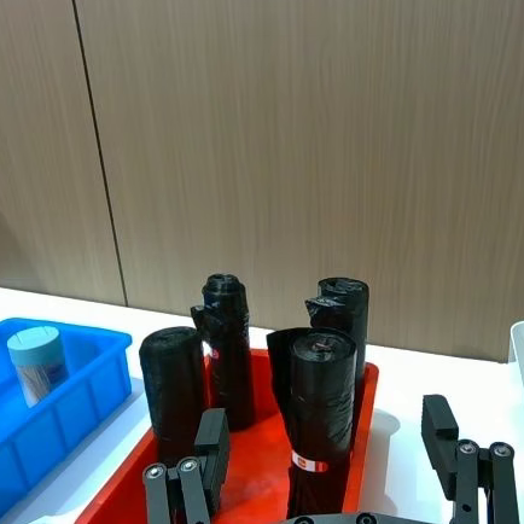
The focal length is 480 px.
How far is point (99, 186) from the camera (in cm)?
70.0
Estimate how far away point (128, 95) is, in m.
0.633
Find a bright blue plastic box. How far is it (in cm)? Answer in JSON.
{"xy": [24, 442], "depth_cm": 40.4}
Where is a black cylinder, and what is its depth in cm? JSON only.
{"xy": [173, 351], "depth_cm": 33.1}
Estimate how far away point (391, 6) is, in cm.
50.1
